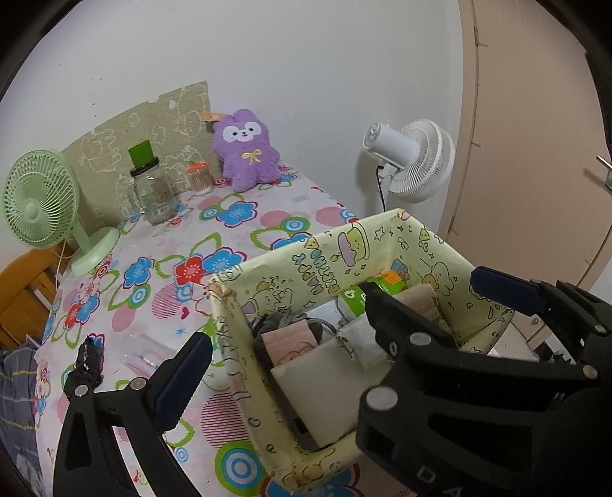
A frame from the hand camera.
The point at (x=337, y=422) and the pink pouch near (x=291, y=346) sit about 6.8 centimeters from each other.
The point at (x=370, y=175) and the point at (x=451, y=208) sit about 58.8 centimeters from each other.
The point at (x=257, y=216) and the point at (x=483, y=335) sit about 38.2 centimeters from each other.
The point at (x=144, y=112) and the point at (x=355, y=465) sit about 72.9 centimeters from each other.
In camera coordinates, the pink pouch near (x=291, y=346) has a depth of 17.6 centimeters.
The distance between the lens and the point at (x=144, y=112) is 37.1 centimeters.
